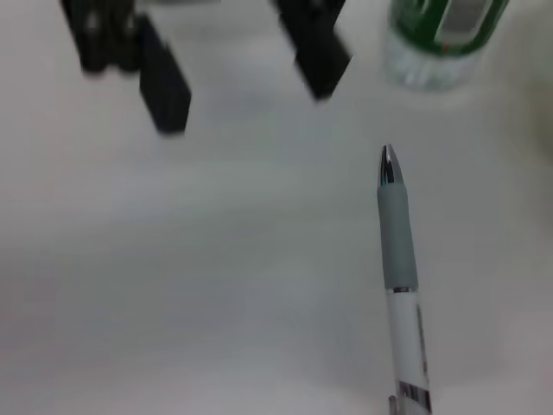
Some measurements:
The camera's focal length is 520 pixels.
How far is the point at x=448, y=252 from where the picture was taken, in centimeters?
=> 26.6 cm
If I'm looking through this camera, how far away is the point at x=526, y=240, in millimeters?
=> 270 mm
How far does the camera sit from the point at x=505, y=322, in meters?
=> 0.253 m
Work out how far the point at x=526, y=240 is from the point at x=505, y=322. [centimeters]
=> 4.6 cm
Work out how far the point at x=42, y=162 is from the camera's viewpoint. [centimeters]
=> 28.1 cm
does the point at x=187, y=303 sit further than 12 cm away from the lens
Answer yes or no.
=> yes
